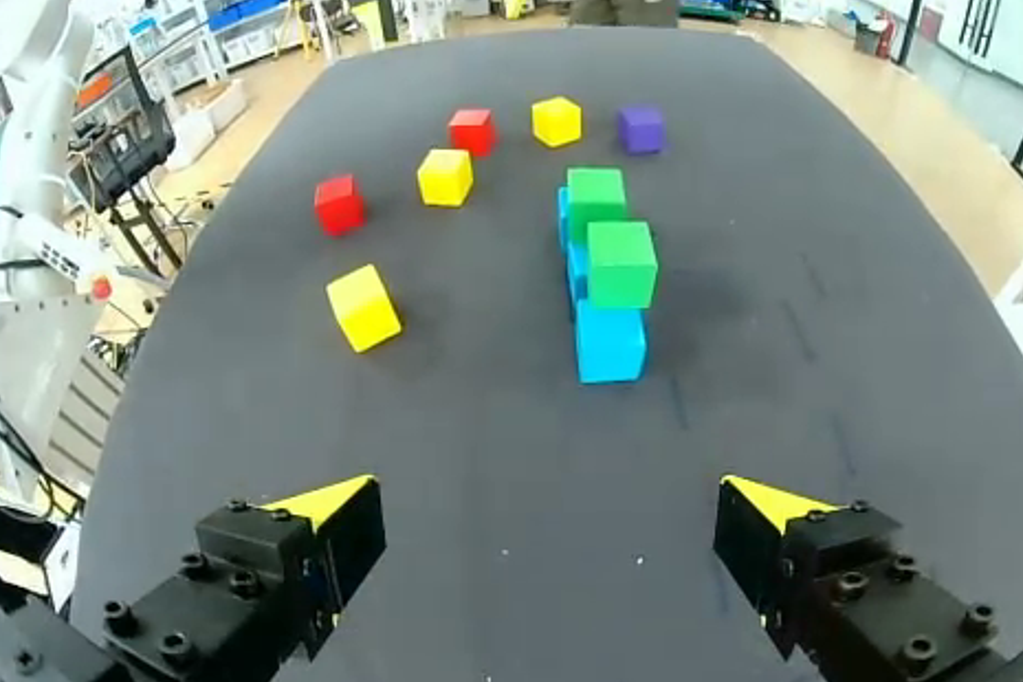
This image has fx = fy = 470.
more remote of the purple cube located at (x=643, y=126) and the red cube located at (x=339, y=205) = The purple cube
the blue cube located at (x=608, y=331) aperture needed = 3.1cm
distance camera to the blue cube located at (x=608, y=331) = 21.4cm
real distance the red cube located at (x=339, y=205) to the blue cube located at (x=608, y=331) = 21.7cm
